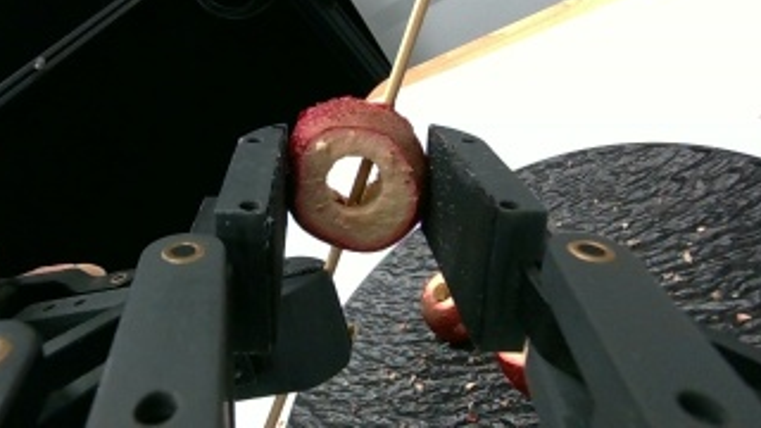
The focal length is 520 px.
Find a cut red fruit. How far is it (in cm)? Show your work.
Location: (348, 127)
Opposite edges: (357, 101), (357, 250)
Size in the image = 250 - 101 = 149 px
Real size ≈ 3.1 cm
Depth = focal length * real size / size in the image = 520 * 3.1 / 149 = 10.8 cm
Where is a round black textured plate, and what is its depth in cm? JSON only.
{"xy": [712, 210], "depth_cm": 16.8}
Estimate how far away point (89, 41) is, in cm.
129.2
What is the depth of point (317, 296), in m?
0.11
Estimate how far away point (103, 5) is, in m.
1.36
